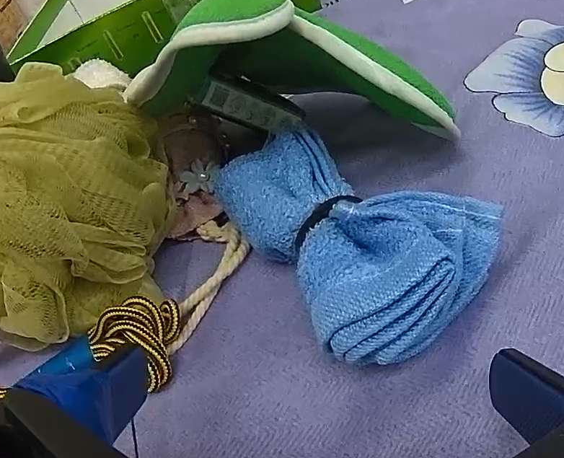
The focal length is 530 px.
dist the point at (153,217) to the point at (411,360) (cm)? Round it. -> 12 cm
Could you work out the distance between the point at (256,342) and the point at (429,241) (cm)? Round it. -> Estimated: 8 cm.
Need depth of the point at (71,109) from the camera. Use cm. Round it. -> 21 cm.
The point at (241,355) — depth (cm)? Round it. -> That's 20 cm.
How far away from the viewer does the point at (429,241) sit (cm)? Round it. -> It's about 16 cm away.
How far is the point at (71,109) from the point at (241,355) (cm)? Round it. -> The distance is about 12 cm.
